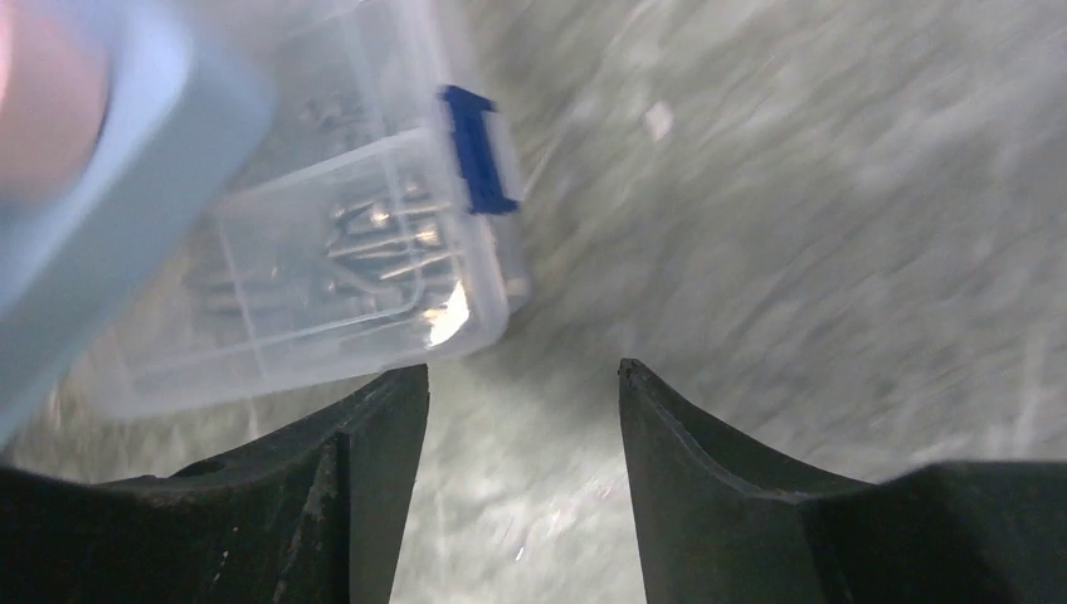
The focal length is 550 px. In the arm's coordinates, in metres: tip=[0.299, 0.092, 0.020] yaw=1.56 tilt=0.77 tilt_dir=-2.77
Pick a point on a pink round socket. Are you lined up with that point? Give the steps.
Pink round socket: pixel (53, 68)
Going straight down, the gripper lands at: (538, 355)
Gap right in the image ≈ -0.054 m
Gap up in the image ≈ 0.065 m
Image right, in the arm's axes = (cos(yaw), sin(yaw)) = (cos(1.56), sin(1.56)) = (0.011, 1.000)
Image up, in the arm's axes = (-sin(yaw), cos(yaw)) = (-1.000, 0.011)
Move = gap right × image right + gap up × image up = -0.054 × (0.011, 1.000) + 0.065 × (-1.000, 0.011) = (-0.066, -0.053) m
New position = tip + move = (0.299, 0.092) + (-0.066, -0.053) = (0.233, 0.039) m
Distance to move = √((-0.066)² + (-0.053)²) = 0.085 m
Lined up (within 0.02 m)? 0.085 ≥ 0.02, so no
